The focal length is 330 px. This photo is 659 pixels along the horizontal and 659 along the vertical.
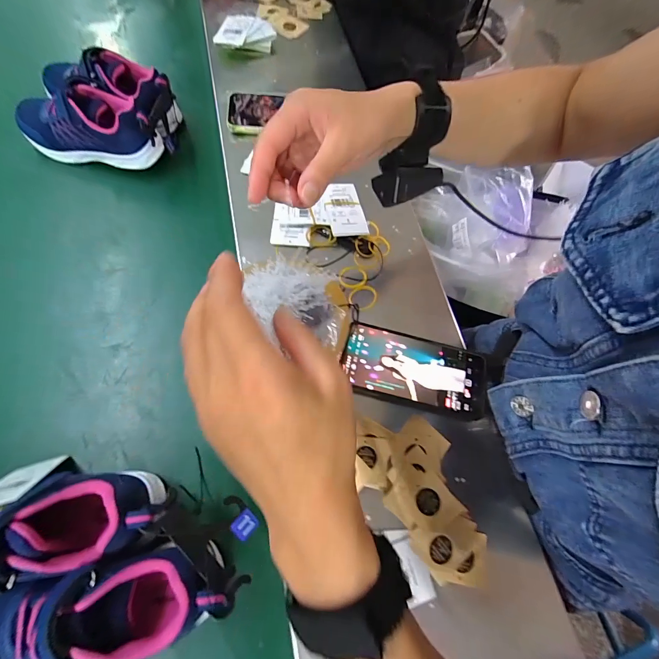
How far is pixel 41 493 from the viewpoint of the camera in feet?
0.86

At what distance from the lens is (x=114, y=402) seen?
357 millimetres

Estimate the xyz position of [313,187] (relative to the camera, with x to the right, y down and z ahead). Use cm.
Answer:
(-1.1, -9.9, 23.1)

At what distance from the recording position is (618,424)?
7.10 inches

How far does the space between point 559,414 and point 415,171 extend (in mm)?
227

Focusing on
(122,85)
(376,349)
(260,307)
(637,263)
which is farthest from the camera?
(122,85)

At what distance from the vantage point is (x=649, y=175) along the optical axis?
0.17m

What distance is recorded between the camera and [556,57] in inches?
72.90

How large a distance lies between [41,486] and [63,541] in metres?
0.05

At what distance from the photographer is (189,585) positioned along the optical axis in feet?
0.82

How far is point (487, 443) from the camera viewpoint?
14.05 inches

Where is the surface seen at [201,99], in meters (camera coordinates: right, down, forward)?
(-0.211, -0.379, 0.547)

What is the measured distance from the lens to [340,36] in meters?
0.61

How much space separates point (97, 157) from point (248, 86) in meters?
0.25

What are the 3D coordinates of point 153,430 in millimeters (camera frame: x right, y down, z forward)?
(-184, 106, 347)

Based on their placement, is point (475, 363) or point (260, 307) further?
point (475, 363)

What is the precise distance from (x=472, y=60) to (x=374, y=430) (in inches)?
54.37

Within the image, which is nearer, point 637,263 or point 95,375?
point 637,263

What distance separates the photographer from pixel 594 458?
0.624 feet

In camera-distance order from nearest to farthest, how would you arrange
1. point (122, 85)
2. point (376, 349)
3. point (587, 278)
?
point (587, 278), point (376, 349), point (122, 85)

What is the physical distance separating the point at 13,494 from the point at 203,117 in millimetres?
548

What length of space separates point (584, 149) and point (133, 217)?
51.5 centimetres

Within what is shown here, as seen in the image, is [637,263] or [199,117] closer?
[637,263]
